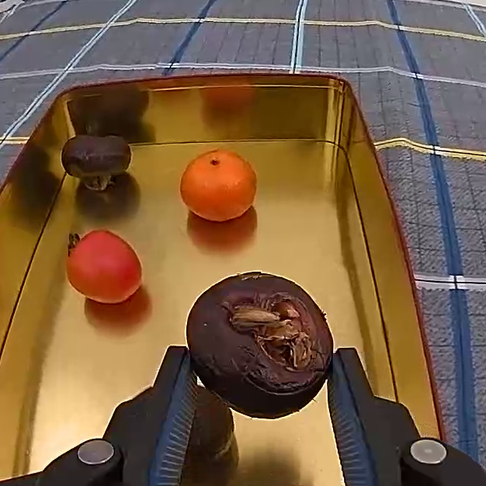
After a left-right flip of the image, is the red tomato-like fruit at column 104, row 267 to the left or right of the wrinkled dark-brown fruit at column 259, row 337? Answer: right
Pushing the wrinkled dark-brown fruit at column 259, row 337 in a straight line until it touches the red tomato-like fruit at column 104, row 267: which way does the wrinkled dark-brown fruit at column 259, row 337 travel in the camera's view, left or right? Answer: left
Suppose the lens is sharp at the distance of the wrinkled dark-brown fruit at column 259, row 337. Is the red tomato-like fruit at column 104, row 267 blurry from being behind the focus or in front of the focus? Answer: behind the focus
